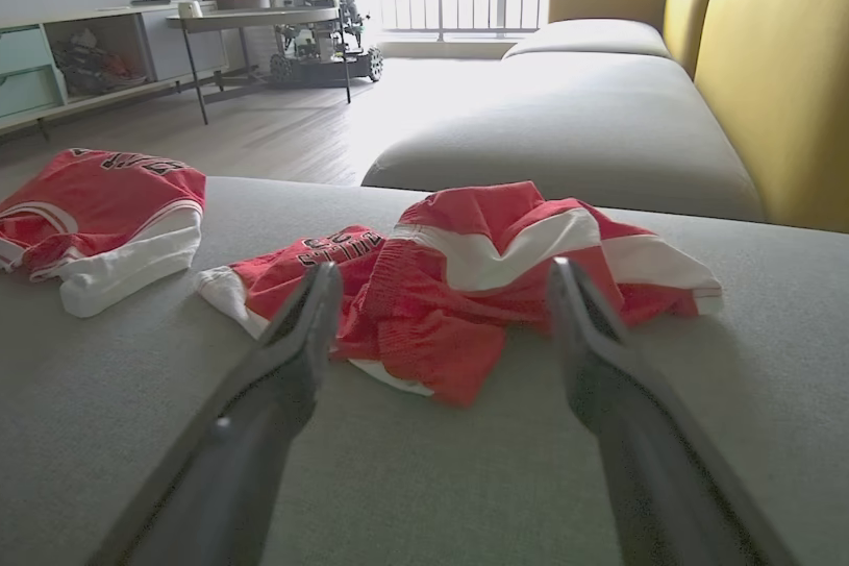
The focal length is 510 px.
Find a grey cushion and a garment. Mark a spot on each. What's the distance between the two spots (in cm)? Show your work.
Grey cushion: pixel (594, 126), depth ~ 81.1 cm
Garment: pixel (441, 280), depth ~ 29.0 cm
Difference in the image plane ~ 31.6 cm
Depth difference = 81.1 - 29.0 = 52.1 cm
Distance = sqrt(difference in the image plane**2 + depth difference**2) = sqrt(31.6**2 + 52.1**2) = 60.9 cm
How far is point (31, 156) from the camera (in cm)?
207.5
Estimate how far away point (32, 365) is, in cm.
33.1
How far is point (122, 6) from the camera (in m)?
2.519
